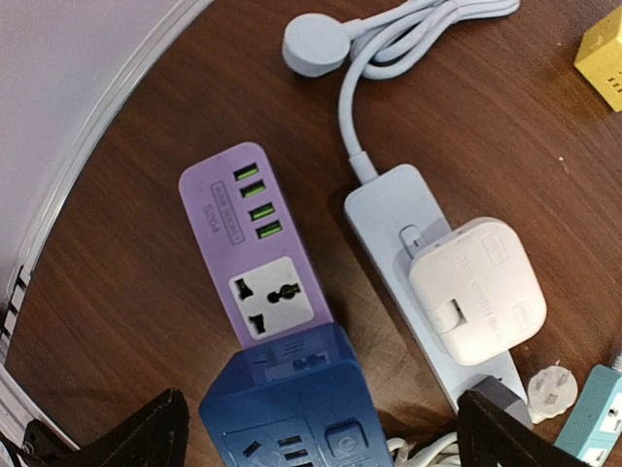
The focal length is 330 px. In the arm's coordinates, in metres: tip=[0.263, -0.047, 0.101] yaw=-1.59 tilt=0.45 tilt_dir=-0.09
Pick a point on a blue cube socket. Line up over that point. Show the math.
Blue cube socket: pixel (288, 404)
Going straight down, the gripper lands at: (322, 404)
Offset right in the image ≈ -0.011 m
Offset up in the image ≈ 0.000 m
Image right, in the arm's axes = (cos(yaw), sin(yaw)) = (cos(-1.59), sin(-1.59)) = (-0.019, -1.000)
Image up, in the arm's axes = (-sin(yaw), cos(yaw)) = (1.000, -0.019)
Move = offset right × image right + offset up × image up = -0.011 × (-0.019, -1.000) + 0.000 × (1.000, -0.019) = (0.000, 0.011) m
New position = tip + move = (0.263, -0.047) + (0.000, 0.011) = (0.263, -0.036) m
Distance to move = √(0.000² + 0.011²) = 0.011 m
Lined up before moving (within 0.02 m)? 0.011 < 0.02, so yes
